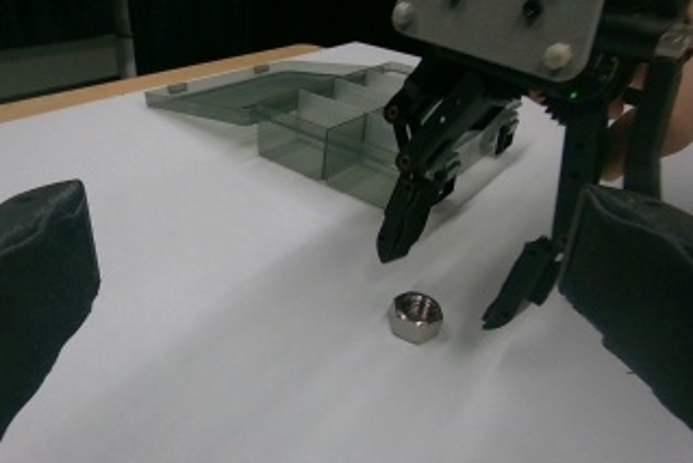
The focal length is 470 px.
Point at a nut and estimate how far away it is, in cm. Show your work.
Position in the image: (416, 316)
Endpoints: (387, 311), (440, 324)
Size in pixels = sqrt((440 - 387)^2 + (324 - 311)^2) = 55 px
Actual size: about 2.3 cm
Distance = focal length * actual size / size in pixels = 470 * 2.3 / 55 = 19.7 cm
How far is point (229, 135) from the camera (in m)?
0.382
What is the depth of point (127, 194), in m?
0.293
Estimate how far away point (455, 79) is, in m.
0.195
